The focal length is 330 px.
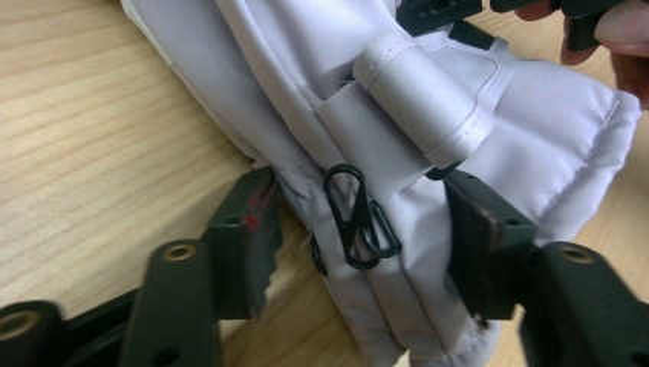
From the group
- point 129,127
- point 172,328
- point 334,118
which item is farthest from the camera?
point 129,127

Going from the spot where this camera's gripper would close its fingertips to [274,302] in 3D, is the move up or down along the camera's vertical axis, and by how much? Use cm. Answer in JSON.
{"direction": "down", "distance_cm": 2.8}

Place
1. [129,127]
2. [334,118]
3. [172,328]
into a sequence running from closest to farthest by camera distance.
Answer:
[172,328] → [334,118] → [129,127]

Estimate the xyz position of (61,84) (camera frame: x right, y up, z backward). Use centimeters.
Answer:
(-8.2, 3.1, -10.3)

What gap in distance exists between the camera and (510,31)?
0.687ft

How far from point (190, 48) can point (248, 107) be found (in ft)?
0.07

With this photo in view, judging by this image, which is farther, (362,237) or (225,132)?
(225,132)

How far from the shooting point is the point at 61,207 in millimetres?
90

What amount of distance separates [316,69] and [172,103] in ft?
0.20

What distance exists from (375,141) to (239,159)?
1.87 inches

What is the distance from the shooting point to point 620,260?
161 millimetres

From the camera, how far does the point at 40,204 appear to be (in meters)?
0.09

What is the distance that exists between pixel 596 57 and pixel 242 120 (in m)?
0.27

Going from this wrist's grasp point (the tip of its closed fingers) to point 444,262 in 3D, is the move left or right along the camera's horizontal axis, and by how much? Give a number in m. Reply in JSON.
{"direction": "right", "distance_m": 0.021}

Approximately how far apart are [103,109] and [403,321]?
11.0cm

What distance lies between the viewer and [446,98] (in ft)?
0.24

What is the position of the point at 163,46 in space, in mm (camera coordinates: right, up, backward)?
(-46, 39, -94)

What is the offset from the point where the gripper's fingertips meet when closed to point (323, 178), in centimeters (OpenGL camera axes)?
(-1.0, 0.9, 2.5)

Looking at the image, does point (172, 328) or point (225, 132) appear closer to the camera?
point (172, 328)

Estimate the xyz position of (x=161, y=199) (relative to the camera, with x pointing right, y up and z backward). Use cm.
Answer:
(-4.9, -0.5, -10.0)

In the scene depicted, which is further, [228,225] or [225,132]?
[225,132]

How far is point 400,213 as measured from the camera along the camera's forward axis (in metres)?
0.09

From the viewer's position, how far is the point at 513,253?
0.232ft

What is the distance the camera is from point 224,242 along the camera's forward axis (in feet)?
0.23

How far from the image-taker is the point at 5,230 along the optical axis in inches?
3.31

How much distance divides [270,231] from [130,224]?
0.04 m

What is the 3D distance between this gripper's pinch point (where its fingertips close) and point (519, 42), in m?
0.18
